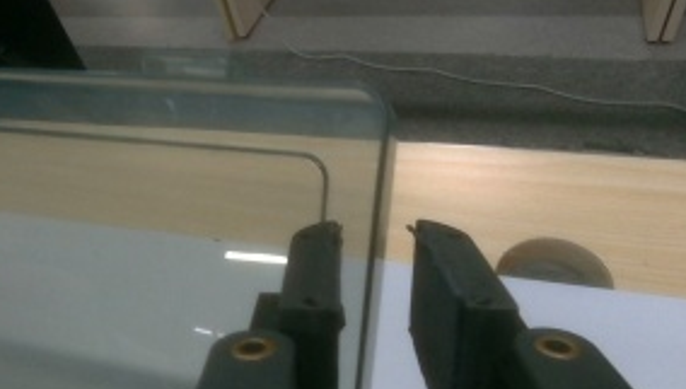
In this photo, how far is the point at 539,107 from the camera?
1312mm

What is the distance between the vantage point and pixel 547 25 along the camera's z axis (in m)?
1.55

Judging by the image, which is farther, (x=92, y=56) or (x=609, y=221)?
(x=92, y=56)

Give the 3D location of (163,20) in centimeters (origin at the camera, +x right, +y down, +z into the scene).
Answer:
(-63.9, -61.4, 188.7)

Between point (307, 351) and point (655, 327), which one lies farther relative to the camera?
point (655, 327)

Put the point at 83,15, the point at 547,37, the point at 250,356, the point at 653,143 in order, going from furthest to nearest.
the point at 83,15, the point at 547,37, the point at 653,143, the point at 250,356

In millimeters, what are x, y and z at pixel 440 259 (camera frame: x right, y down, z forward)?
(17, 11, 89)

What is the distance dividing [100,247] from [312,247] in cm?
19.8

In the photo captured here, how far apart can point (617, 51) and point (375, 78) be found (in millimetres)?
637

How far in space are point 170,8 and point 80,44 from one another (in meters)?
0.34

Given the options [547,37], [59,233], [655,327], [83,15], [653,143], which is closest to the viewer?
[655,327]

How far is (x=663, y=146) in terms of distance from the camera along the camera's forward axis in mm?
1173

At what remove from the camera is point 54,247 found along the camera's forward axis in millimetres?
262

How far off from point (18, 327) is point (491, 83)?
4.367 feet

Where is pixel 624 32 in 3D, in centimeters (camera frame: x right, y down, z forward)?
(76.8, -44.0, 148.0)

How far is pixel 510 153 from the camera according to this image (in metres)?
0.29

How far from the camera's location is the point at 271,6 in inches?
72.90

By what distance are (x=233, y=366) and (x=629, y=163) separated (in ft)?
0.88

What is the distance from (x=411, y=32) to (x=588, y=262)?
1.48m

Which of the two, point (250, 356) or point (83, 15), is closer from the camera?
point (250, 356)

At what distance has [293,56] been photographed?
1.61m

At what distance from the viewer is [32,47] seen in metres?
1.25

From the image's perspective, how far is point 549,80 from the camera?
137.9 cm
